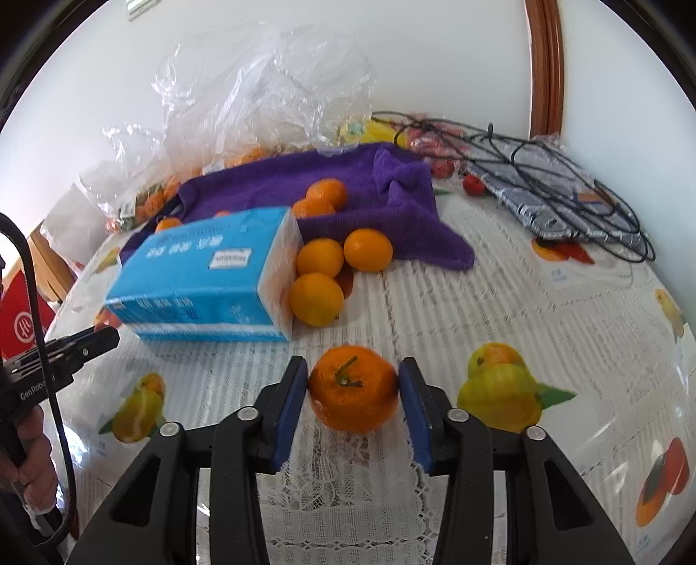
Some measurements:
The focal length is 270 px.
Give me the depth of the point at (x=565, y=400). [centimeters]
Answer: 11.3 centimeters
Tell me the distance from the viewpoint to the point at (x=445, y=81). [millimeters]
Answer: 372 millimeters
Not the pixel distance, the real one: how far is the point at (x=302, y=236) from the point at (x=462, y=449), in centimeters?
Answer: 18.7 centimeters
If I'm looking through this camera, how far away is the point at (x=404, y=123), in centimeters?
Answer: 37.3 centimeters
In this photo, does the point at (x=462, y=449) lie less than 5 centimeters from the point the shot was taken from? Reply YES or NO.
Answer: NO
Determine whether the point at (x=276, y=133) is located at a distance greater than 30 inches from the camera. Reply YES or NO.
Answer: NO
